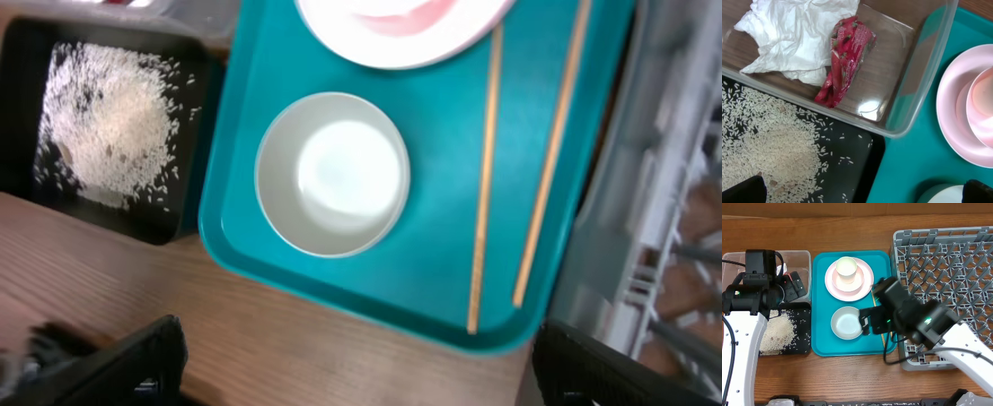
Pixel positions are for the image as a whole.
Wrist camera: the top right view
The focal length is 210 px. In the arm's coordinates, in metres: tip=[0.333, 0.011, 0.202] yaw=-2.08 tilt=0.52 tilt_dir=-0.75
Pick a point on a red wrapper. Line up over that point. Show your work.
Red wrapper: at (846, 60)
Spot straight below the gripper: (845, 144)
Offset right in the image ≈ -0.002 m
Offset up in the image ≈ 0.106 m
Image right, in the arm's axes = (cos(yaw), sin(yaw)) = (cos(-2.08), sin(-2.08)) = (-0.487, -0.873)
Image up, in the arm's axes = (-sin(yaw), cos(yaw)) = (0.873, -0.487)
Move = offset right × image right + offset up × image up = -0.002 × (-0.487, -0.873) + 0.106 × (0.873, -0.487) = (0.094, -0.050) m
Goal = tip + move = (0.333, 0.011) + (0.094, -0.050) = (0.427, -0.039) m
Length of the move = √(0.094² + (-0.050)²) = 0.106 m
Lined up already (within 0.02 m)? 0.106 ≥ 0.02, so no
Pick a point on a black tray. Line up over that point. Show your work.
Black tray: at (858, 158)
Spot straight below the gripper: (845, 144)
Offset right in the image ≈ 0.020 m
Offset up in the image ≈ -0.021 m
Image right, in the arm's axes = (cos(yaw), sin(yaw)) = (cos(-2.08), sin(-2.08)) = (-0.487, -0.873)
Image up, in the arm's axes = (-sin(yaw), cos(yaw)) = (0.873, -0.487)
Move = offset right × image right + offset up × image up = 0.020 × (-0.487, -0.873) + (-0.021) × (0.873, -0.487) = (-0.028, -0.007) m
Goal = tip + move = (0.333, 0.011) + (-0.028, -0.007) = (0.305, 0.004) m
Length of the move = √((-0.028)² + (-0.007)²) = 0.029 m
Lined up already (within 0.02 m)? 0.029 ≥ 0.02, so no
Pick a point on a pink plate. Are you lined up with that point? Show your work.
Pink plate: at (960, 121)
Spot straight below the gripper: (845, 144)
Offset right in the image ≈ 0.173 m
Offset up in the image ≈ 0.036 m
Image right, in the arm's axes = (cos(yaw), sin(yaw)) = (cos(-2.08), sin(-2.08)) = (-0.487, -0.873)
Image up, in the arm's axes = (-sin(yaw), cos(yaw)) = (0.873, -0.487)
Move = offset right × image right + offset up × image up = 0.173 × (-0.487, -0.873) + 0.036 × (0.873, -0.487) = (-0.053, -0.169) m
Goal = tip + move = (0.333, 0.011) + (-0.053, -0.169) = (0.280, -0.158) m
Length of the move = √((-0.053)² + (-0.169)²) = 0.177 m
Lined up (within 0.02 m)? 0.177 ≥ 0.02, so no
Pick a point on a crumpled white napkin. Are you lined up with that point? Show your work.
Crumpled white napkin: at (798, 38)
Spot straight below the gripper: (845, 144)
Offset right in the image ≈ -0.063 m
Offset up in the image ≈ 0.138 m
Image right, in the arm's axes = (cos(yaw), sin(yaw)) = (cos(-2.08), sin(-2.08)) = (-0.487, -0.873)
Image up, in the arm's axes = (-sin(yaw), cos(yaw)) = (0.873, -0.487)
Move = offset right × image right + offset up × image up = -0.063 × (-0.487, -0.873) + 0.138 × (0.873, -0.487) = (0.151, -0.012) m
Goal = tip + move = (0.333, 0.011) + (0.151, -0.012) = (0.484, -0.001) m
Length of the move = √(0.151² + (-0.012)²) = 0.151 m
Lined up (within 0.02 m)? 0.151 ≥ 0.02, so no
